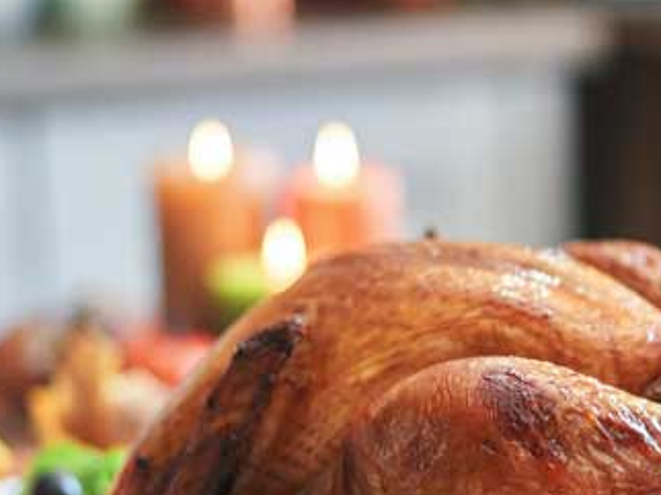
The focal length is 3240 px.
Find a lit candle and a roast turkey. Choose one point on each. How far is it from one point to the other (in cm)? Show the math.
Lit candle: at (206, 218), depth ≈ 190.3 cm
Roast turkey: at (522, 457), depth ≈ 114.8 cm
Offset across the image ≈ 20.6 cm
Depth offset = 190.3 - 114.8 = 75.5 cm
Straight-line distance = sqrt(offset across the image^2 + depth offset^2) = sqrt(20.6^2 + 75.5^2) = 78.3 cm
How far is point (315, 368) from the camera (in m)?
1.225
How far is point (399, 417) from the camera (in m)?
1.169
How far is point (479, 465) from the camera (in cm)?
115.1
